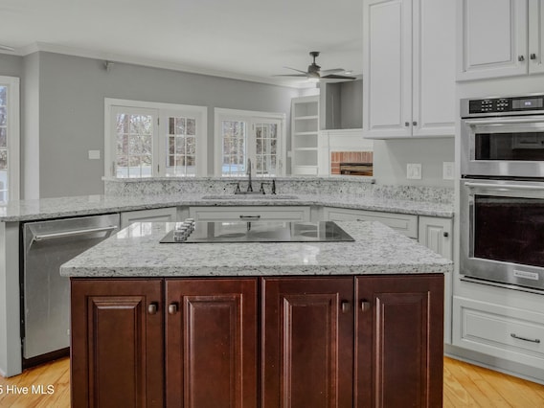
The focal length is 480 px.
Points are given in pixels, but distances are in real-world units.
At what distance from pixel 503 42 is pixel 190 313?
220cm

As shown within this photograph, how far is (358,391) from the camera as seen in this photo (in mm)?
1487

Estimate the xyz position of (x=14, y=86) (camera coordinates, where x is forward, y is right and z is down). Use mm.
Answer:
(6384, -3409, -1555)

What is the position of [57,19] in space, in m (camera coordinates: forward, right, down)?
(5.01, -2.23, -1.92)

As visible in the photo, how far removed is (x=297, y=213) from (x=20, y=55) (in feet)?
16.0

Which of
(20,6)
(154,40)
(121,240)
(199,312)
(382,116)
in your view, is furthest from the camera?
(154,40)

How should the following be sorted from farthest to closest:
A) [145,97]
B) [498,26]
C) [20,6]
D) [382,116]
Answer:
[145,97] → [20,6] → [382,116] → [498,26]

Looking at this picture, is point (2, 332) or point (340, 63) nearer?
point (2, 332)

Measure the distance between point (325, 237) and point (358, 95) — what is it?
7.00 metres

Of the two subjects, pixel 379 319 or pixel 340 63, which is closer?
pixel 379 319

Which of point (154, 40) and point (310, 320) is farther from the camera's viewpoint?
point (154, 40)

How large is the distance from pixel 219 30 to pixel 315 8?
1264 mm

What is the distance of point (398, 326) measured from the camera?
1.50 metres

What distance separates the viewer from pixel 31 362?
273 cm

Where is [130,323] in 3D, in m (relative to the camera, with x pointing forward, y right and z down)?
(1.47, -0.43, 0.36)

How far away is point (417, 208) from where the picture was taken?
311 centimetres

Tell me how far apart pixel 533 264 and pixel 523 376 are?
0.67 metres

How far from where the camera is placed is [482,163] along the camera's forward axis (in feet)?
8.67

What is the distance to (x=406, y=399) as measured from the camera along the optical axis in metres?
1.50

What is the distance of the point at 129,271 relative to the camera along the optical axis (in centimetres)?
145

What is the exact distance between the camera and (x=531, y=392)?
2.51 meters

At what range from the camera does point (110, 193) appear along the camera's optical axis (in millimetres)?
3985

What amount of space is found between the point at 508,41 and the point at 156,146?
565 cm
